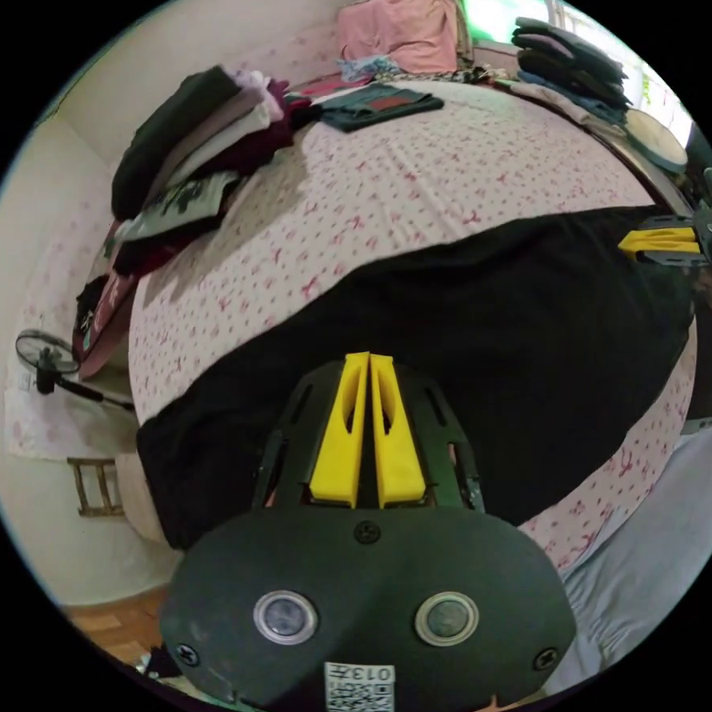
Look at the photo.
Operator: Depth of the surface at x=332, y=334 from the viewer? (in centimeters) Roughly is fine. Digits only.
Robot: 24
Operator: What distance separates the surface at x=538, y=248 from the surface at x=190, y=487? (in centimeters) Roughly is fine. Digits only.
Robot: 53
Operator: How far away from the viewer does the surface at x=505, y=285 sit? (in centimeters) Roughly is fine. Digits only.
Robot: 20
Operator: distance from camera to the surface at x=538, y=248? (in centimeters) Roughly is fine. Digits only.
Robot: 20
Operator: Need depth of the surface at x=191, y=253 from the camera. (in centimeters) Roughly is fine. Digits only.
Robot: 41
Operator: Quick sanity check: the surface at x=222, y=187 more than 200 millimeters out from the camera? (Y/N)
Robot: Y
